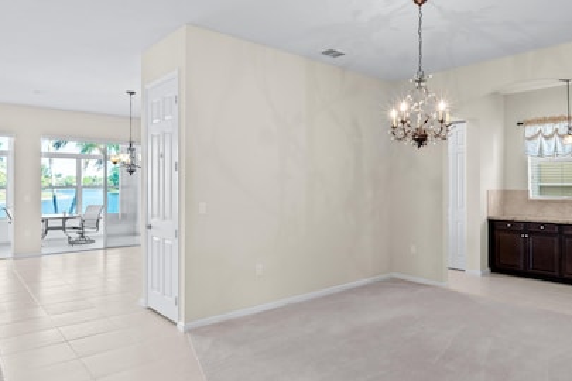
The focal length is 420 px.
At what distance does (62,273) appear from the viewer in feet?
22.1

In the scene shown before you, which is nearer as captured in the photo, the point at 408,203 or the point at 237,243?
the point at 237,243

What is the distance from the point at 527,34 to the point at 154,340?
182 inches

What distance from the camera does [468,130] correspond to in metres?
6.36

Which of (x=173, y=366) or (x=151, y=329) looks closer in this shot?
(x=173, y=366)

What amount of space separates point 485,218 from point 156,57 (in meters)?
5.14

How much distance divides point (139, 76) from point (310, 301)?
392cm

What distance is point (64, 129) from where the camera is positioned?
8.70 metres

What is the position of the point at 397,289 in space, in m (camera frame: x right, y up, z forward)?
(1.46, -1.29, 5.40)

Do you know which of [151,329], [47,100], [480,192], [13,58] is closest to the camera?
[151,329]

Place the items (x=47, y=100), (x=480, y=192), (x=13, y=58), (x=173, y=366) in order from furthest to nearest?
(x=47, y=100), (x=480, y=192), (x=13, y=58), (x=173, y=366)

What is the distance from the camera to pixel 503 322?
409 centimetres

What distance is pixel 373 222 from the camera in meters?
5.86

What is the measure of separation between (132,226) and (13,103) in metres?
3.56

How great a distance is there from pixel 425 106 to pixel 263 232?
2.93m

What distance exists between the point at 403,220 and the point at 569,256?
7.39 feet

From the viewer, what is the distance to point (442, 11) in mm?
3638

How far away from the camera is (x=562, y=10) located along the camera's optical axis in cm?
354

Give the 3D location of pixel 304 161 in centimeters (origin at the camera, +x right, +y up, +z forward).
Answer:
(23, 35, 505)

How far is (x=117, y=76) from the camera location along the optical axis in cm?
610

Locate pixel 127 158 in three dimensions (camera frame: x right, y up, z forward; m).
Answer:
(-3.13, 0.64, 8.62)

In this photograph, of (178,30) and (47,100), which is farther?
(47,100)
